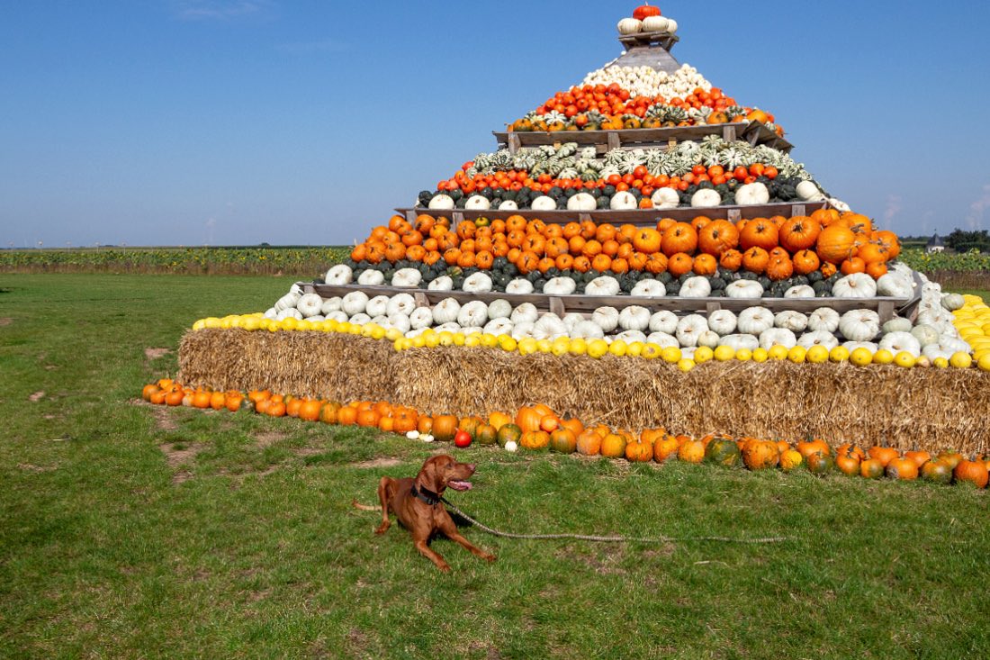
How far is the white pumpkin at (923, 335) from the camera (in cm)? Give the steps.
Edges: (918, 324), (932, 344)
Actual span ≈ 27.1 cm
Span in pixels = √((932 - 918)² + (344 - 324)²) = 24 px
Focal length ≈ 700 px
Depth = focal length · actual span / span in pixels = 700 · 27.1 / 24 = 790.4 cm
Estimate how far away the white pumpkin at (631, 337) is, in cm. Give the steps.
Edges: (616, 338), (646, 336)
Actual span ≈ 38.7 cm
Span in pixels = √((646 - 616)² + (338 - 336)²) = 30 px
Depth = focal length · actual span / span in pixels = 700 · 38.7 / 30 = 903.0 cm
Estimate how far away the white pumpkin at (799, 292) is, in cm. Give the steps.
Edges: (784, 294), (815, 293)
Actual span ≈ 39.4 cm
Span in pixels = √((815 - 784)² + (294 - 293)²) = 31 px
Depth = focal length · actual span / span in pixels = 700 · 39.4 / 31 = 889.7 cm
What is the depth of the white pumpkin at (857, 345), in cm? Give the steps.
Edges: (842, 345), (877, 348)
Actual span ≈ 38.0 cm
Span in pixels = √((877 - 842)² + (348 - 345)²) = 35 px
Depth = focal length · actual span / span in pixels = 700 · 38.0 / 35 = 760.0 cm
